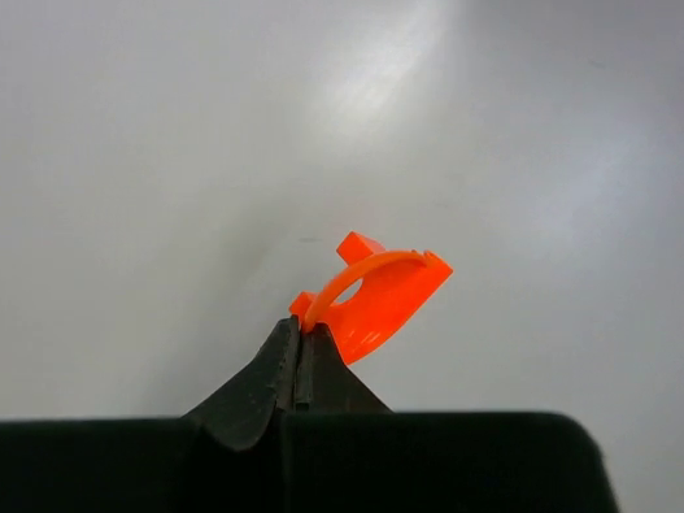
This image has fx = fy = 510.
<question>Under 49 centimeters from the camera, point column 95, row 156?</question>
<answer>Yes</answer>
